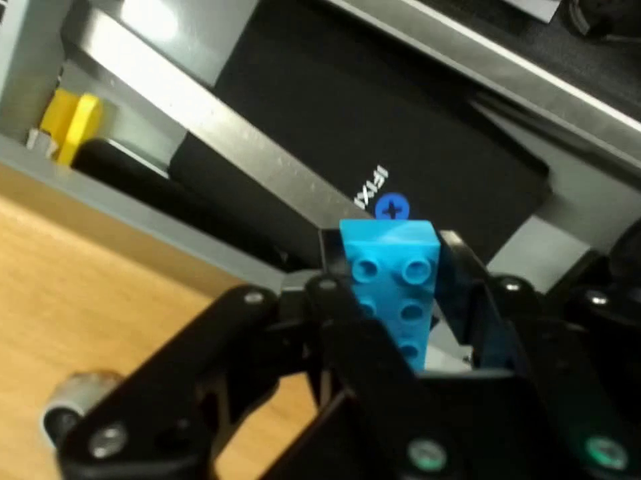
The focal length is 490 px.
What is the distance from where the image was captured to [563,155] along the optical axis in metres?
0.33

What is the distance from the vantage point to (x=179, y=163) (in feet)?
1.10

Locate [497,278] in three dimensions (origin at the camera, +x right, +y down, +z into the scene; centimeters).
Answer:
(4.7, 1.0, 13.3)

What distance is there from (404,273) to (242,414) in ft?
0.22

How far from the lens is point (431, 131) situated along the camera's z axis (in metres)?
0.32

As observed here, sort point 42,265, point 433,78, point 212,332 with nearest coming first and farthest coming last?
point 212,332 < point 42,265 < point 433,78

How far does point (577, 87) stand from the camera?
250 millimetres

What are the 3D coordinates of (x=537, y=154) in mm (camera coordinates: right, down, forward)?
(145, -57, 333)

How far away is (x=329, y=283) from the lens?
12.7 centimetres

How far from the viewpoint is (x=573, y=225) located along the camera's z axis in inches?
13.86

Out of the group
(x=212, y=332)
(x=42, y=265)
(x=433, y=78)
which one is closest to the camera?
(x=212, y=332)

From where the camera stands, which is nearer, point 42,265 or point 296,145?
point 42,265

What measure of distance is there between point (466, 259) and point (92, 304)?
14.8cm

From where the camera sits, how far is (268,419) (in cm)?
21.6

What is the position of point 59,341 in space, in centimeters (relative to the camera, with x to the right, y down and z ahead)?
(-11.1, 4.3, 20.5)

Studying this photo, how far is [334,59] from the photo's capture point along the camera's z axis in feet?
1.02

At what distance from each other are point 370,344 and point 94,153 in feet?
0.99

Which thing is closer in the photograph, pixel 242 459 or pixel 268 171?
pixel 242 459

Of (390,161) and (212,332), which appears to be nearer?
(212,332)

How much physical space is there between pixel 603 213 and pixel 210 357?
13.13 inches

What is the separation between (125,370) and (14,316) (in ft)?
0.17

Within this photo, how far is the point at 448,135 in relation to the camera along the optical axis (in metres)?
0.32

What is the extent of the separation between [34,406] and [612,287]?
0.35 m
